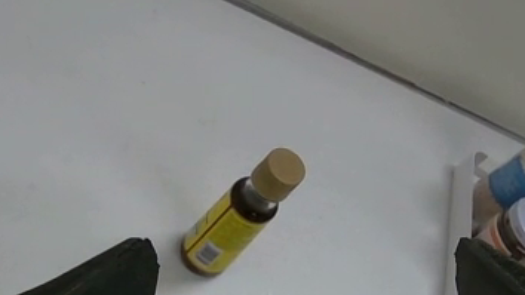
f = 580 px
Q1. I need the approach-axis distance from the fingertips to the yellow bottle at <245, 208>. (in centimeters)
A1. 15.8 cm

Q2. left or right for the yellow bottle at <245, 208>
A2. Left

